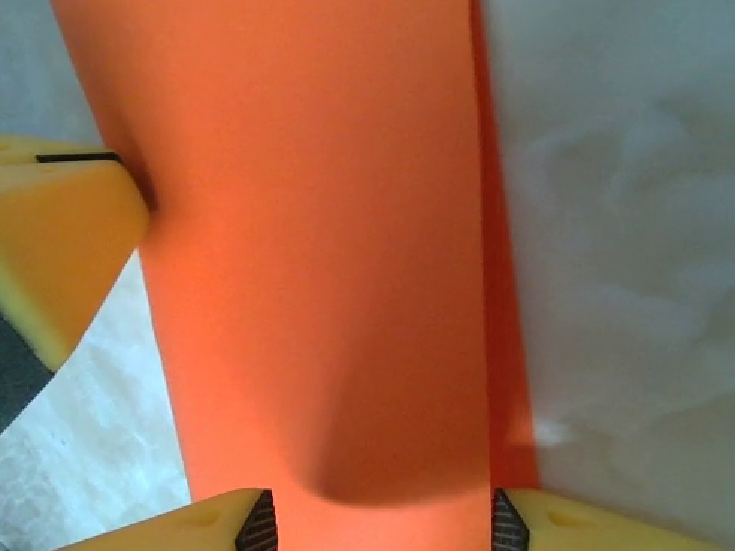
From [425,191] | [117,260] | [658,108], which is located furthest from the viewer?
[117,260]

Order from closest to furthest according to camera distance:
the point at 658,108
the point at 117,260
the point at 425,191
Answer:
the point at 658,108
the point at 425,191
the point at 117,260

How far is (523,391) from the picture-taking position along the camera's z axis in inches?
3.33

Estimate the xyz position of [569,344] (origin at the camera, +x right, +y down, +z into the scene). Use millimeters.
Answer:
(27, 9, 77)

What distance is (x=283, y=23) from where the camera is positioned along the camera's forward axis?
8.8 centimetres

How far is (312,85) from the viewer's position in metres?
0.089

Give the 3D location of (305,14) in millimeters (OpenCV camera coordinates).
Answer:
(-9, -37, 85)

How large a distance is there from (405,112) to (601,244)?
0.031 meters

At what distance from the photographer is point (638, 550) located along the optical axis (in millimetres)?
69

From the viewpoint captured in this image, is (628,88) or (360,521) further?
(360,521)

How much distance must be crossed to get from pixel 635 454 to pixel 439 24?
6.1 centimetres

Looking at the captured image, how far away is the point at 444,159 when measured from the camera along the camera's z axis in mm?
79

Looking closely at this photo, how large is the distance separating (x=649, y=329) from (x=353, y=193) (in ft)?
0.151

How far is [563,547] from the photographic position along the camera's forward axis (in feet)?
0.225

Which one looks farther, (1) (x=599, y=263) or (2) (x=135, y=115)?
(2) (x=135, y=115)

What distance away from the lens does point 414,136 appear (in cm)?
8.1

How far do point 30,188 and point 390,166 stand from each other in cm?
6.3

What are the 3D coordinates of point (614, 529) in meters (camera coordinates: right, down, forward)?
(0.032, 0.032, 0.073)

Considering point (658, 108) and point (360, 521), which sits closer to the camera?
point (658, 108)

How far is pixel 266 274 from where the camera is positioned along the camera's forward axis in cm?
11.2

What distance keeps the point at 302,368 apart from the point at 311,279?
0.068 feet

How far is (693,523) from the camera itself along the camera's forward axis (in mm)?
74

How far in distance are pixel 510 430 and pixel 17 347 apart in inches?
3.34
